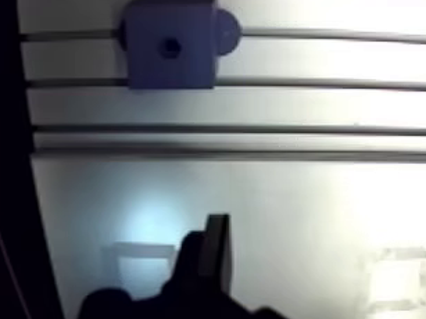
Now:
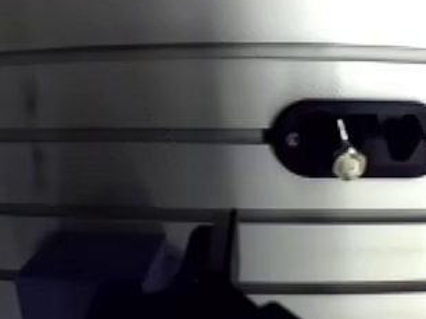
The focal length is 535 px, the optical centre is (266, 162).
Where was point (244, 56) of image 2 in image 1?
out of view
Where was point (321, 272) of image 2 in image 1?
[319, 22]
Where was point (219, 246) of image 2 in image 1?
on the gripper
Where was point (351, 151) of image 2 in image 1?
out of view
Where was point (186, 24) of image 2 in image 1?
out of view
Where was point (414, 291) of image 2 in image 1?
[382, 41]
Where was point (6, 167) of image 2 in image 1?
out of view
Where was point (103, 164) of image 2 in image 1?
out of view
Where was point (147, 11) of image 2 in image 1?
out of view
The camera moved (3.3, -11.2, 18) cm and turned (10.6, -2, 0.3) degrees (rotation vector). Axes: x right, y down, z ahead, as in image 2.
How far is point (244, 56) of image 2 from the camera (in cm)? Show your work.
Match in image 1: out of view, so can't triangulate
Estimated depth ≈ 30.6 cm
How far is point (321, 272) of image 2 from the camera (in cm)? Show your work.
Match in image 1: (319, 22)
Lens distortion: too large to triangulate
Estimated depth ≈ 33.5 cm
